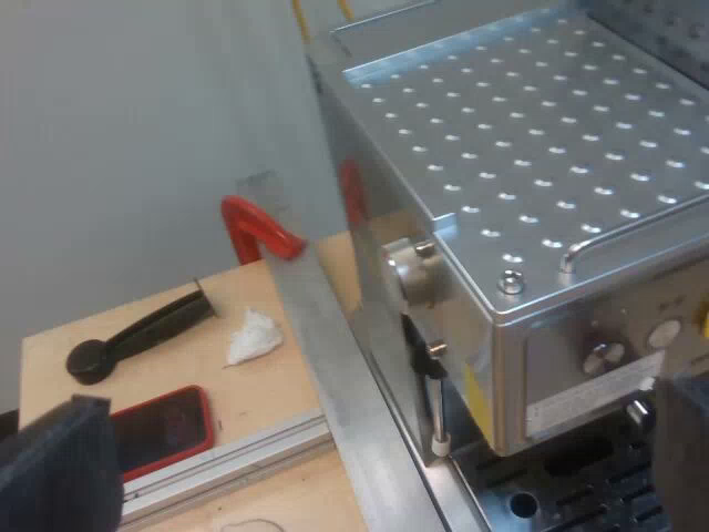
**Tell me the distance from the camera to the spot at (490, 65). Report lengths in cm.**
36.2 centimetres.

**How far is the spot at (483, 492) from where the picture was taken, in cm?**
48.4 centimetres.

**Quick one: depth of the spot at (86, 251), in cm?**
118.5 centimetres.

**Which of the coffee machine near (532, 144) and the desk near (266, 388) is at the greater distance from the camera?**
The desk.

**what is the distance from camera to the tissue near (254, 335) minus the distance to the spot at (660, 249)
Report lengths in cm.**
40.9 centimetres.

**Okay, how far behind the spot at (564, 136) does the spot at (173, 81) sit, in cm?**
74.7 centimetres.

**depth from camera for the phone near (162, 427)
Report lengths in cm.**
61.2 centimetres.

**How far into the scene is the spot at (296, 419), counting from the camera, in cm?**
58.3 centimetres.

